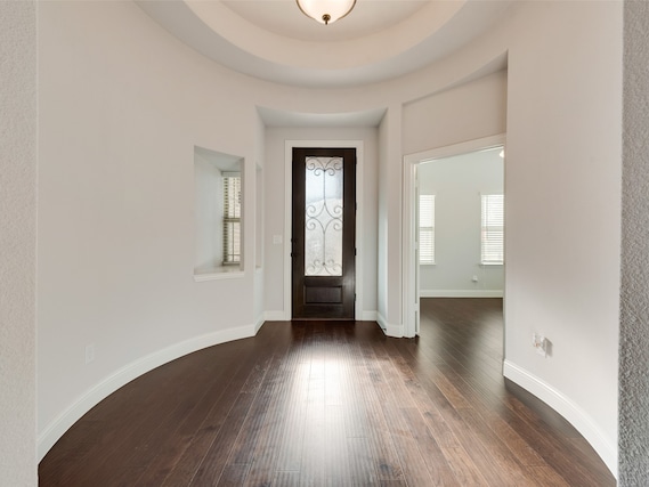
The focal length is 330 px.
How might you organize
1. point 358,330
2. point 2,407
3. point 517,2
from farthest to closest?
point 358,330
point 517,2
point 2,407

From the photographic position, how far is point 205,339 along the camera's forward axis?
133 inches

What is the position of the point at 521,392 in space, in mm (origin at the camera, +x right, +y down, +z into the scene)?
(1476, 1118, 2428)

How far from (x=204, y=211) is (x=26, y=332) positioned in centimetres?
333

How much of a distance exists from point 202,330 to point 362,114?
3.10 m

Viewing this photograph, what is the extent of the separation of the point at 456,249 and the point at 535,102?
476 cm

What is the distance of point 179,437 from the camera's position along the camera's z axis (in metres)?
1.88

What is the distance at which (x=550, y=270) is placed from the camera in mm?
2240

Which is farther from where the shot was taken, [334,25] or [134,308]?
[334,25]

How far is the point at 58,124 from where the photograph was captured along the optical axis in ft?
6.25

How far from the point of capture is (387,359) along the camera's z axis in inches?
123

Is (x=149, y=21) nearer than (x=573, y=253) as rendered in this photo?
No

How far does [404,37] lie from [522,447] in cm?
345

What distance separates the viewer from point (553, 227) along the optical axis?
2203mm

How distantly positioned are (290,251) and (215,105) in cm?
201

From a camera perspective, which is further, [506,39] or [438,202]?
[438,202]

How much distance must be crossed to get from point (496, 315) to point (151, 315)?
15.7 ft

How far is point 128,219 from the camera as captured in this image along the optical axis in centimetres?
252

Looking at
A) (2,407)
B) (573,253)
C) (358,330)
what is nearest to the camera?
(2,407)

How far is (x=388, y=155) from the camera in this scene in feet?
12.6

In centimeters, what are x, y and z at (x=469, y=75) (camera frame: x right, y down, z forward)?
(136, -158, 305)

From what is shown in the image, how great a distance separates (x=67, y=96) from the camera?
198cm

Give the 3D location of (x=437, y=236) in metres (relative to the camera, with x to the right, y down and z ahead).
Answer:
(2.38, -0.14, 6.86)
